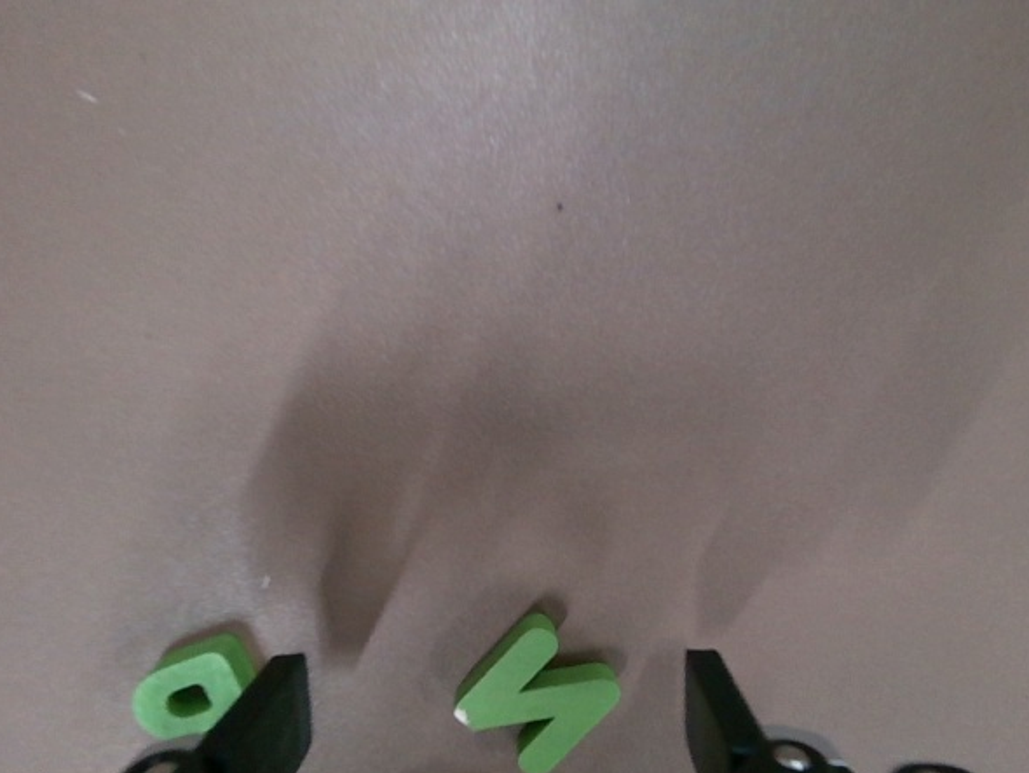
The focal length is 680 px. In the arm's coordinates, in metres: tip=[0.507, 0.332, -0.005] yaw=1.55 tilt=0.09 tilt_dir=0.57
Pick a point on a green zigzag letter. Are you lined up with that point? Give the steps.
Green zigzag letter: at (543, 693)
Where the gripper would land: (496, 667)
Gap right in the image ≈ 0.011 m
Gap up in the image ≈ -0.004 m
Image right, in the arm's axes = (cos(yaw), sin(yaw)) = (cos(1.55), sin(1.55)) = (0.021, 1.000)
Image up, in the arm's axes = (-sin(yaw), cos(yaw)) = (-1.000, 0.021)
Move = gap right * image right + gap up * image up = 0.011 * (0.021, 1.000) + (-0.004) * (-1.000, 0.021) = (0.004, 0.011) m
Target = tip + move = (0.507, 0.332) + (0.004, 0.011) = (0.511, 0.343) m
Distance to move = sqrt(0.004^2 + 0.011^2) = 0.012 m
Lined up (within 0.02 m)? 0.012 < 0.02, so yes
